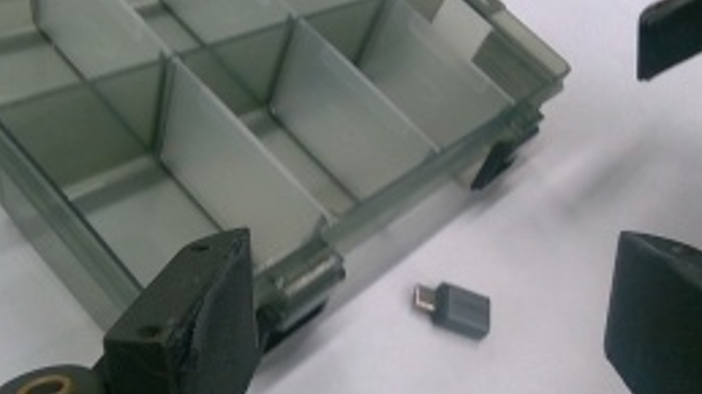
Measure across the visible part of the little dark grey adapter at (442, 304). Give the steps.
Physical size ≈ 2.7 cm
Edge pixels: (411, 293), (488, 321)
Apparent size = √((488 - 411)² + (321 - 293)²) = 82 px
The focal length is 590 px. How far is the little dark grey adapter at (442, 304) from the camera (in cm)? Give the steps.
Distance = focal length · physical size / apparent size = 590 · 2.7 / 82 = 19.4 cm
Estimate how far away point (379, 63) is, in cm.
23.4
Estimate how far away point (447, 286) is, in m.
0.197
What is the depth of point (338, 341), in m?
0.179
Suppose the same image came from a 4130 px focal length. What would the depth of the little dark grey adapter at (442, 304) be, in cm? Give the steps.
Distance = focal length · physical size / apparent size = 4130 · 2.7 / 82 = 136.0 cm
